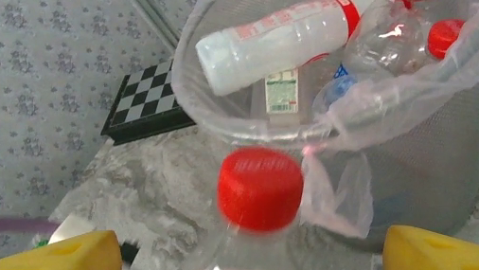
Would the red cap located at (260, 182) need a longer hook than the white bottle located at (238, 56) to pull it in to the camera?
No.
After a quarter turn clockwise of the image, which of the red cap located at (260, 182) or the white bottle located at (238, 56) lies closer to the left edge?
The red cap.
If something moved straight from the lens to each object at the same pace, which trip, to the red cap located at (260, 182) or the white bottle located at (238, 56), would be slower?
The white bottle.
